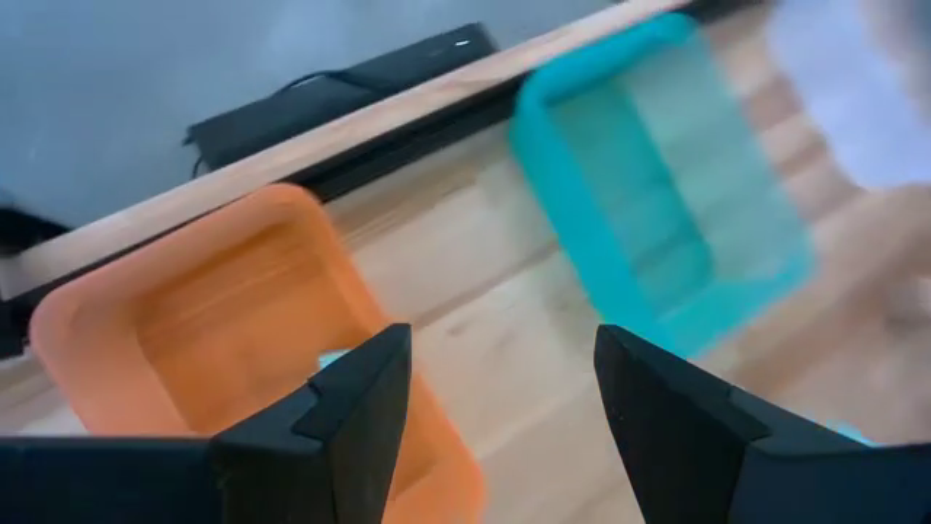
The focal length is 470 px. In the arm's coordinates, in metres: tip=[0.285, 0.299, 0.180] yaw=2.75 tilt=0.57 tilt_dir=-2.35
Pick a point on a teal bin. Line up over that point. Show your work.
Teal bin: at (655, 181)
Going straight down, the gripper lands at: (415, 350)
Offset right in the picture: about 0.174 m
Offset up in the picture: about 0.122 m
Picture right, in the arm's axes = (cos(yaw), sin(yaw)) = (cos(2.75), sin(2.75)) = (-0.924, 0.382)
Picture up, in the arm's axes = (-sin(yaw), cos(yaw)) = (-0.382, -0.924)
Move = offset right * picture right + offset up * picture up = 0.174 * (-0.924, 0.382) + 0.122 * (-0.382, -0.924) = (-0.207, -0.046) m
Target = tip + move = (0.285, 0.299) + (-0.207, -0.046) = (0.078, 0.253) m
Length of the move = sqrt((-0.207)^2 + (-0.046)^2) = 0.212 m
Lined up before moving (within 0.02 m)? 0.212 >= 0.02, so no
